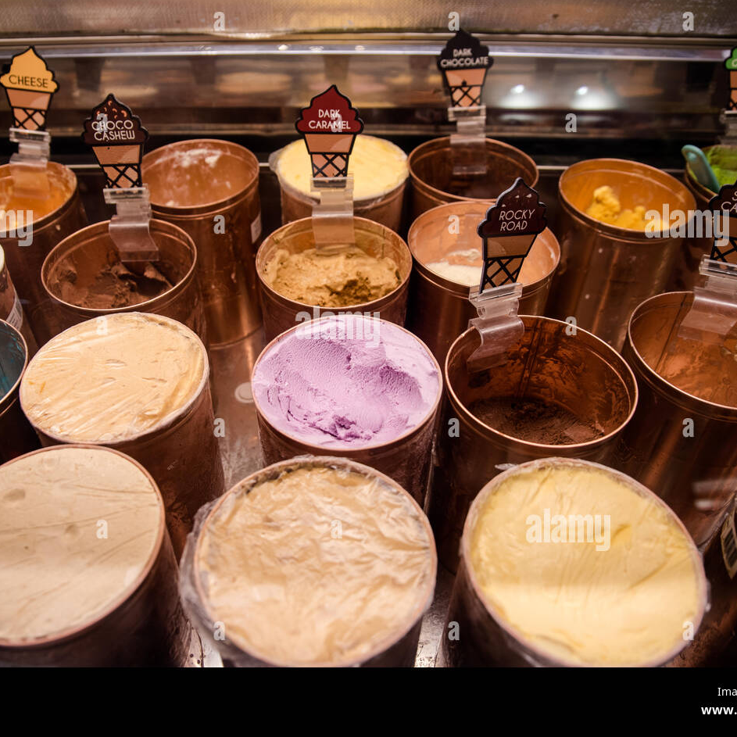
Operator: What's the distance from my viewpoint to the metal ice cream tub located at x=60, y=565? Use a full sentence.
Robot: Looking through the camera, the metal ice cream tub located at x=60, y=565 is about 58.8 cm away.
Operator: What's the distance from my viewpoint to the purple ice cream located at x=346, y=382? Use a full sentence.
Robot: Looking through the camera, the purple ice cream located at x=346, y=382 is about 77.0 cm away.
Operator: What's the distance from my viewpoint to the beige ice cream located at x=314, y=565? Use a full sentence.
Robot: Looking through the camera, the beige ice cream located at x=314, y=565 is about 59.8 cm away.
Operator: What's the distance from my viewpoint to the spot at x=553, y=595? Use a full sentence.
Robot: Looking through the camera, the spot at x=553, y=595 is about 58.0 cm away.
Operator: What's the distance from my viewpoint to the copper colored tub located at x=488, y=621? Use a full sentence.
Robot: Looking through the camera, the copper colored tub located at x=488, y=621 is about 55.2 cm away.
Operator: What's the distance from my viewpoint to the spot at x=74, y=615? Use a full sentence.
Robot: Looking through the camera, the spot at x=74, y=615 is about 55.0 cm away.
